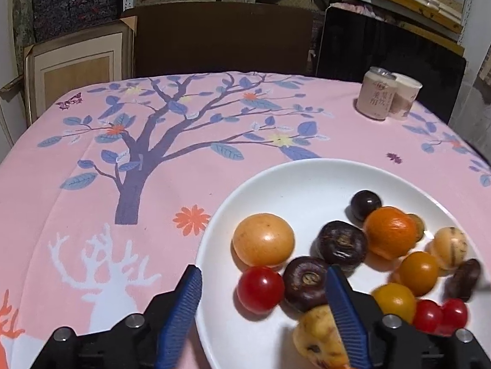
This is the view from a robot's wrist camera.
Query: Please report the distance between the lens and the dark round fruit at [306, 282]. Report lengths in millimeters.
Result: Approx. 165 millimeters.
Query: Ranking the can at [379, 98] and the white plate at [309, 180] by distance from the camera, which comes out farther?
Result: The can.
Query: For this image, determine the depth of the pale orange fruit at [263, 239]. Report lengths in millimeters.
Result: Approx. 175 millimeters.
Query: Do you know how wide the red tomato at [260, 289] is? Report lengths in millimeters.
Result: Approx. 29 millimeters.
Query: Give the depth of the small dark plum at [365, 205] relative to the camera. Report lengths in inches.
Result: Approx. 8.8 inches.
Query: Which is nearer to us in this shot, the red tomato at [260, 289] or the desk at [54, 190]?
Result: The red tomato.
